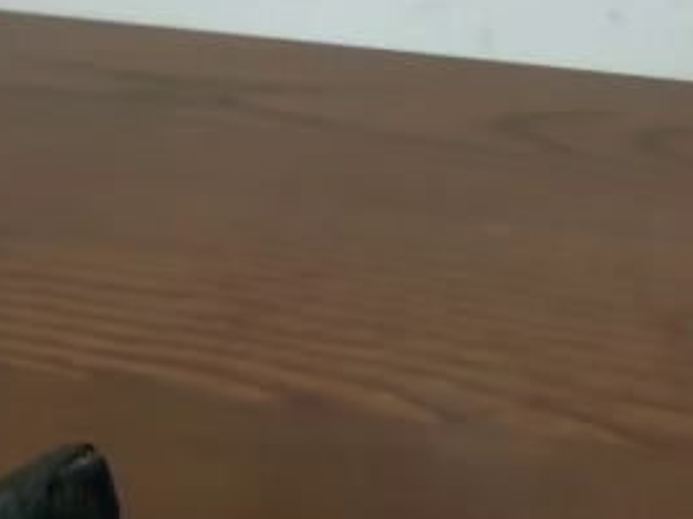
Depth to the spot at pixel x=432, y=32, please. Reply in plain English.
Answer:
Around 597 millimeters.
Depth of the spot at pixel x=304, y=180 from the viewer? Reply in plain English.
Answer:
Depth: 470 millimeters.
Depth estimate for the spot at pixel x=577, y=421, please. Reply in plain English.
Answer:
I'd say 321 millimeters.
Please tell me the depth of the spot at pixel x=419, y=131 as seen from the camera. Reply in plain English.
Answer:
515 millimeters from the camera.
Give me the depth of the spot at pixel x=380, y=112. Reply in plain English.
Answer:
Depth: 536 millimeters.
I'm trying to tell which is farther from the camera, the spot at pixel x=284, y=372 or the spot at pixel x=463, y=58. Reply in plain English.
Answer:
The spot at pixel x=463, y=58 is further away.
